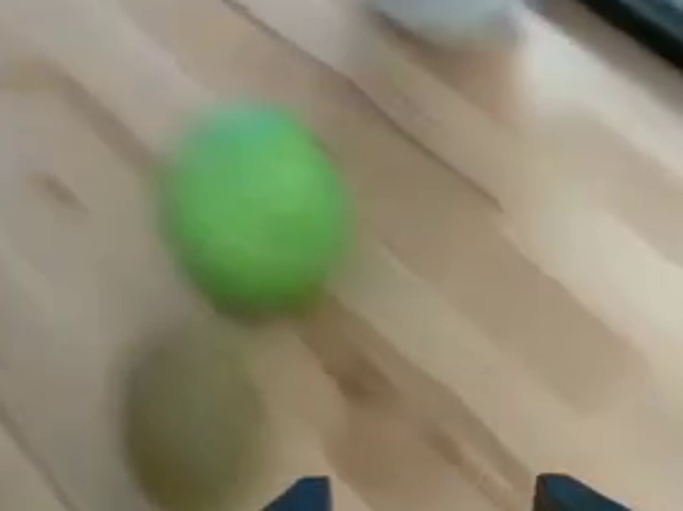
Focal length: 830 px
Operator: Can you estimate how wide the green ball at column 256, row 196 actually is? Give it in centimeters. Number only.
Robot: 7.0
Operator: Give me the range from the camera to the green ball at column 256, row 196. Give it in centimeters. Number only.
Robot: 30.6
